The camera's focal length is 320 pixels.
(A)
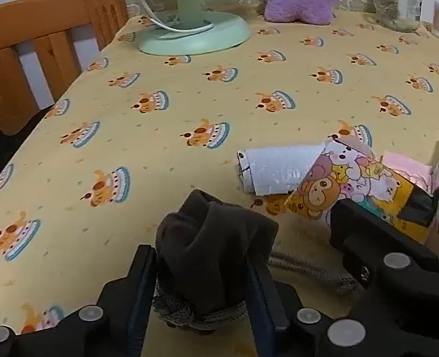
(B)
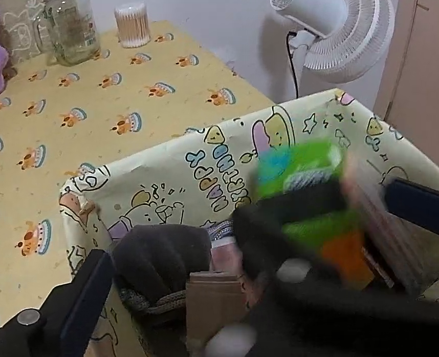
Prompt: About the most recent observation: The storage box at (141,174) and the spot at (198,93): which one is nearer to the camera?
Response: The storage box at (141,174)

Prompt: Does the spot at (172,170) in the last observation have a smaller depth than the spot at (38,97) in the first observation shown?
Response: Yes

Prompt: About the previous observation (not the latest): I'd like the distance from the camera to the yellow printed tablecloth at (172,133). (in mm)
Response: 254 mm

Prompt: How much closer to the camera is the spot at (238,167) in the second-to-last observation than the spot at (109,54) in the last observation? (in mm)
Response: 273 mm

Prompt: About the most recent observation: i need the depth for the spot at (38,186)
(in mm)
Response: 281 mm

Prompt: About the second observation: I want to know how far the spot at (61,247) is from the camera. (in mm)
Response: 234 mm

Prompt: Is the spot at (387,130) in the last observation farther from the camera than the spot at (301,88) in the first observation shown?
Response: No

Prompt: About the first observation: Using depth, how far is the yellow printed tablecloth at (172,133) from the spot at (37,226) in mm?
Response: 129 mm

